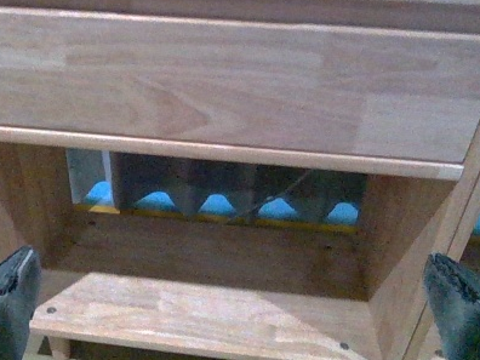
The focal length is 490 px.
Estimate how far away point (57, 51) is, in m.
0.465
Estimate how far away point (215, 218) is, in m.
1.016
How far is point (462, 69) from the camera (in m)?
0.428
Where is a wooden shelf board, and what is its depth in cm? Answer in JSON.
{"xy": [275, 297], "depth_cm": 76.1}
